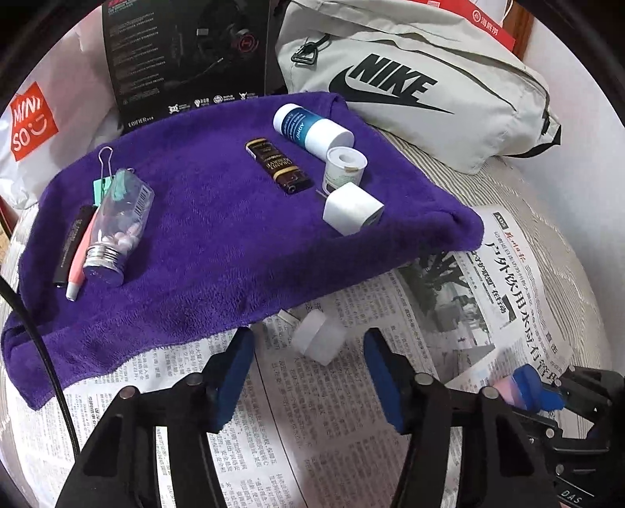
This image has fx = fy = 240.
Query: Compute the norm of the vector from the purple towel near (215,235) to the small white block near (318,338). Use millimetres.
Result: Roughly 94 mm
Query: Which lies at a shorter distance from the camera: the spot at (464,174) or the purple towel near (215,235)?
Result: The purple towel near (215,235)
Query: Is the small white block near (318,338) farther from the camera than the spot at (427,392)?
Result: Yes
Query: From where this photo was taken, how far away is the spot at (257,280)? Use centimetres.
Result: Roughly 10.1 cm
